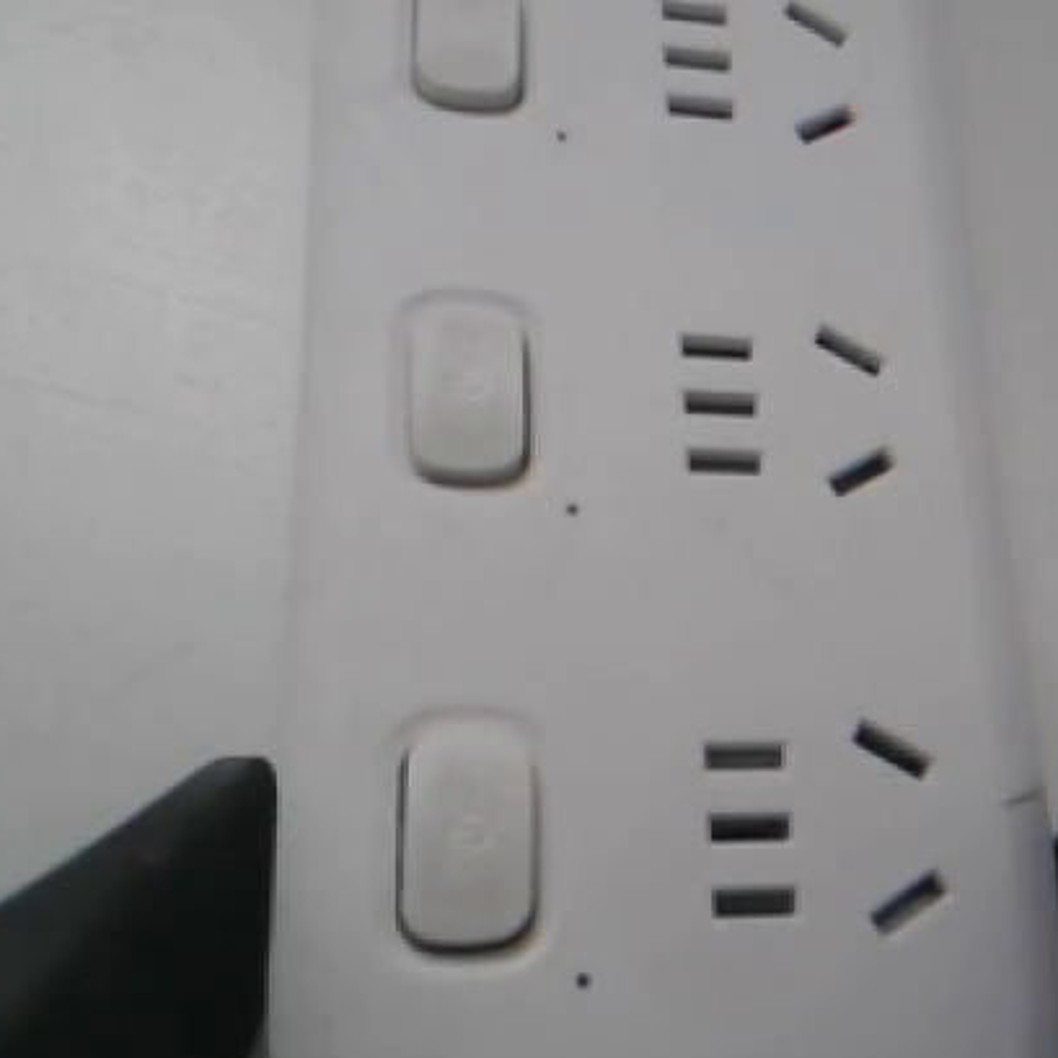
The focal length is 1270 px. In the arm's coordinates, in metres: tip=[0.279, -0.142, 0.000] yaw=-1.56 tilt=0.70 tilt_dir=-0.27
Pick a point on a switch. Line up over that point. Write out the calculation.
Switch: at (472, 782)
Where the gripper would land: (683, 902)
Error right in the picture ≈ -0.022 m
Error up in the picture ≈ 0.009 m
Picture right, in the arm's axes = (cos(yaw), sin(yaw)) = (cos(-1.56), sin(-1.56)) = (0.011, -1.000)
Picture up, in the arm's axes = (-sin(yaw), cos(yaw)) = (1.000, 0.011)
Move = error right × picture right + error up × picture up = -0.022 × (0.011, -1.000) + 0.009 × (1.000, 0.011) = (0.009, 0.022) m
Target = tip + move = (0.279, -0.142) + (0.009, 0.022) = (0.288, -0.120) m
Length of the move = √(0.009² + 0.022²) = 0.024 m
Lined up to begin with (within 0.02 m)? 0.024 ≥ 0.02, so no
